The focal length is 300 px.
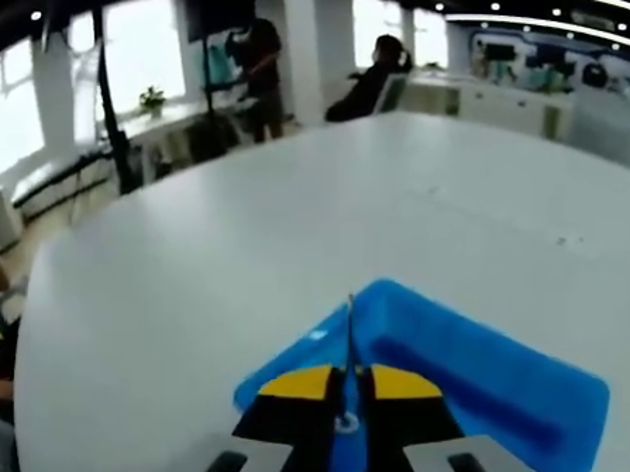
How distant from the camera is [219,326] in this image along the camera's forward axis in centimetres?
24.7

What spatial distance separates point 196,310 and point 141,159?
1.906 metres

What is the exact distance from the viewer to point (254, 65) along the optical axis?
2023 mm

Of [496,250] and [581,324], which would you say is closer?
[581,324]

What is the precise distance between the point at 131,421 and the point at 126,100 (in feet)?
13.854

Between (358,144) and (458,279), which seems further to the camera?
(358,144)

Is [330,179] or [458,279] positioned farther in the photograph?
[330,179]

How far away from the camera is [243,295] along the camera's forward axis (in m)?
0.278

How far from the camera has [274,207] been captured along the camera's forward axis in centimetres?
42.7

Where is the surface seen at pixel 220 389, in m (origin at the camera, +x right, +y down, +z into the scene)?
(-0.071, 0.112, 0.192)

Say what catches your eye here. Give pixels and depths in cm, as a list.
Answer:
- container (520, 403): 13.3 cm

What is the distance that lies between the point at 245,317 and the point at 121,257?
0.238m

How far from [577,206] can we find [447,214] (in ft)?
0.785

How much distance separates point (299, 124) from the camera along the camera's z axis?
3.969 meters

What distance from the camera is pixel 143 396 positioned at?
18.3 cm

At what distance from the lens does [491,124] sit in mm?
2046

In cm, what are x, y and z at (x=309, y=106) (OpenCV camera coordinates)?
(-10.4, -172.6, 373.9)

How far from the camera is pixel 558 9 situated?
2.537 metres
